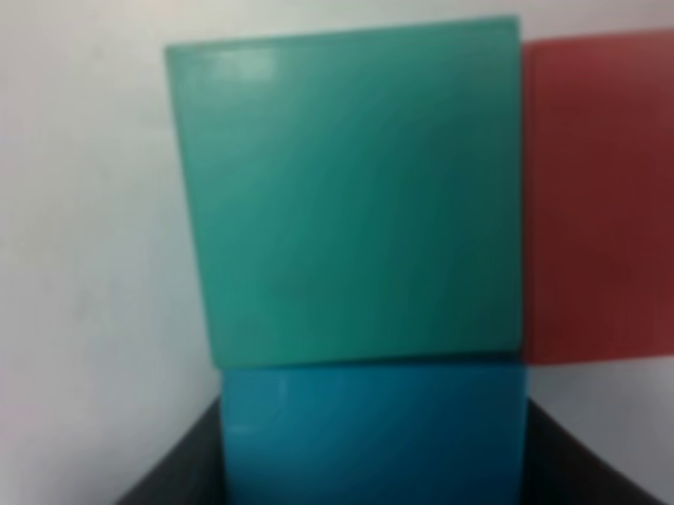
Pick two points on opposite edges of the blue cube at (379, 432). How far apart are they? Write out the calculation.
Physical span ≈ 4.4 cm
Endpoints: (222, 432), (523, 432)
Apparent span = 523 - 222 = 301 px
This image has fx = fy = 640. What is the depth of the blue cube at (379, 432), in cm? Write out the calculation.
Distance from the camera = focal length × physical span / apparent span = 640 × 4.4 / 301 = 9.4 cm
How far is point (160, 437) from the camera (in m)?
0.106
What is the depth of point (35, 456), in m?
0.125
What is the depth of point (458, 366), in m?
0.091
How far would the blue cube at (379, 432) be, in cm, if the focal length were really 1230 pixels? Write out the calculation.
Distance from the camera = focal length × physical span / apparent span = 1230 × 4.4 / 301 = 18.0 cm
